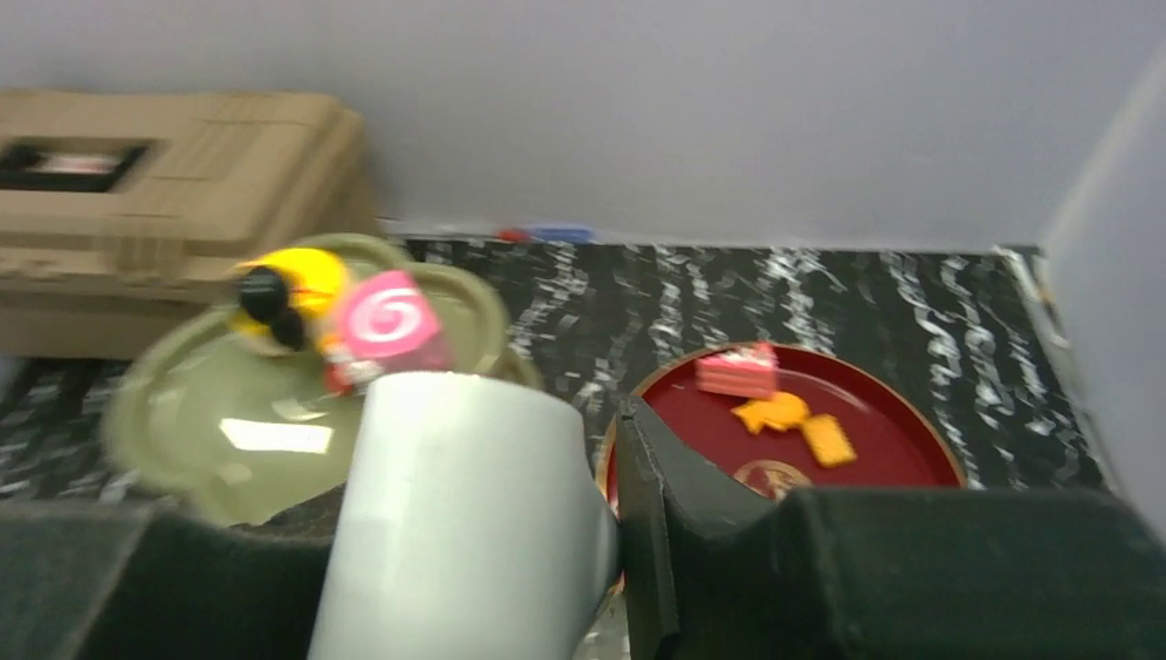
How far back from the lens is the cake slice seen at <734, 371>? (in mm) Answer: 556
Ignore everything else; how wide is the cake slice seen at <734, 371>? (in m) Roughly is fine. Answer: 0.05
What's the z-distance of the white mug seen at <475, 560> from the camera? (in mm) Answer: 70
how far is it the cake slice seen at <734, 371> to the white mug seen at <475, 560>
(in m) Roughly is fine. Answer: 0.51
